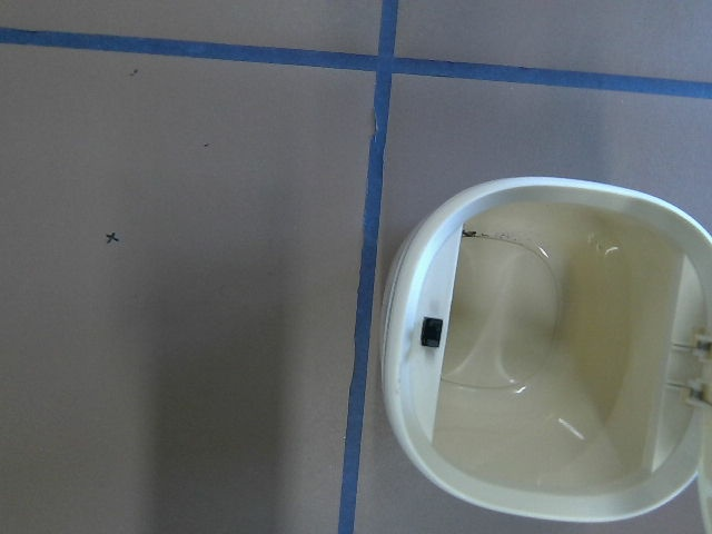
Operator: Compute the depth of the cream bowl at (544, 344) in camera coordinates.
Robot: 13.2 inches
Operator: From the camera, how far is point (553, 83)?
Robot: 13.1 inches
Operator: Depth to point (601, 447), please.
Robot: 10.5 inches
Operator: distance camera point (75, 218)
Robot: 13.2 inches
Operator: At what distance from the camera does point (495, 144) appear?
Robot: 13.1 inches
